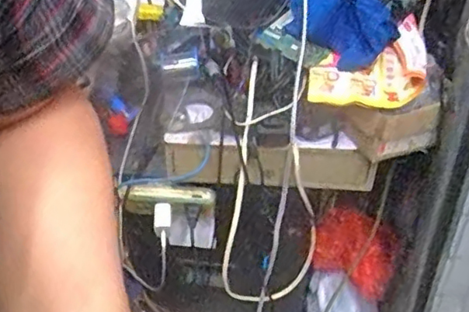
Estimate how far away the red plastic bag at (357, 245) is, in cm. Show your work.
Edge pixels: (316, 228), (393, 271)
Real size ≈ 18.7 cm
Size in pixels = √((393 - 316)² + (271 - 228)²) = 88 px
Focal length ≈ 570 px
Depth = focal length × real size / size in pixels = 570 × 18.7 / 88 = 121.1 cm
